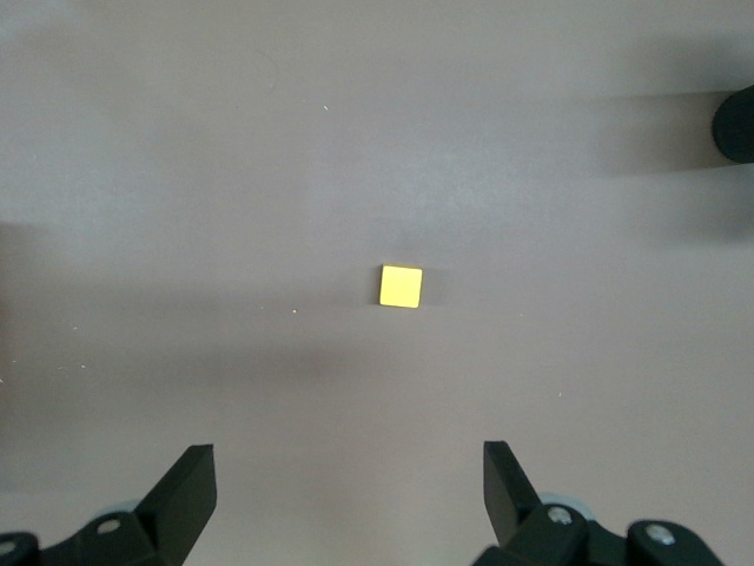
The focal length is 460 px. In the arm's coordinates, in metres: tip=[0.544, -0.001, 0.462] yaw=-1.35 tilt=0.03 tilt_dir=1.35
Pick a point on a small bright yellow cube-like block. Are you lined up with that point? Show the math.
Small bright yellow cube-like block: pixel (402, 282)
Going straight down, the gripper lands at: (377, 297)
Error right in the picture ≈ 0.032 m
Error up in the picture ≈ 0.018 m
Picture right, in the arm's axes = (cos(yaw), sin(yaw)) = (cos(-1.35), sin(-1.35)) = (0.219, -0.976)
Picture up, in the arm's axes = (-sin(yaw), cos(yaw)) = (0.976, 0.219)
Move = error right * picture right + error up * picture up = 0.032 * (0.219, -0.976) + 0.018 * (0.976, 0.219) = (0.025, -0.027) m
Target = tip + move = (0.544, -0.001) + (0.025, -0.027) = (0.569, -0.028) m
Length of the move = sqrt(0.025^2 + (-0.027)^2) = 0.037 m
Lined up (within 0.02 m)? 0.037 >= 0.02, so no
